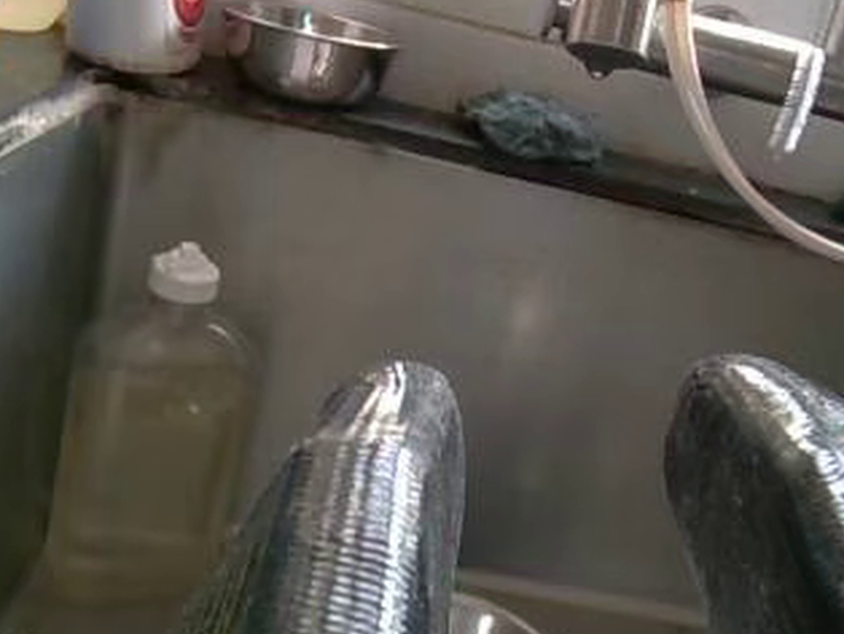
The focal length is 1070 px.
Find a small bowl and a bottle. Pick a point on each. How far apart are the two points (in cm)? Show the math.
Small bowl: pixel (307, 57), depth ≈ 48.8 cm
Bottle: pixel (165, 380), depth ≈ 47.1 cm
Gap in the image plane ≈ 15.8 cm
Depth gap = 48.8 - 47.1 = 1.7 cm
Distance = √(gap in the image plane² + depth gap²) = √(15.8² + 1.7²) = 15.9 cm
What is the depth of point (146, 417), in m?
0.474
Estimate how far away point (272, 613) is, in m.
0.062
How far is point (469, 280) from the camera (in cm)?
52.1
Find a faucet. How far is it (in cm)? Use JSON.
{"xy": [606, 20], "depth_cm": 29.2}
